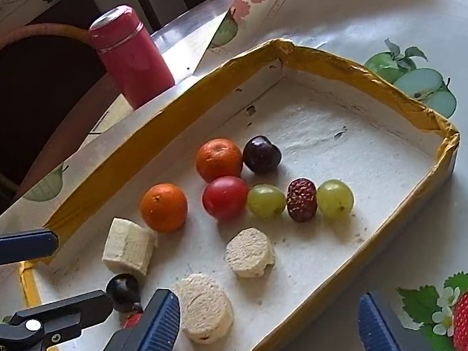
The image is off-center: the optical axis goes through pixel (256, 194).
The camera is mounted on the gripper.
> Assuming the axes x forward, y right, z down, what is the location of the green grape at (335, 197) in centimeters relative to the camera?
(21.8, 4.3, -0.5)
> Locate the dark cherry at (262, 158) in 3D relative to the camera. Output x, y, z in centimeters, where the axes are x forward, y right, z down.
(25.5, -0.3, -3.4)
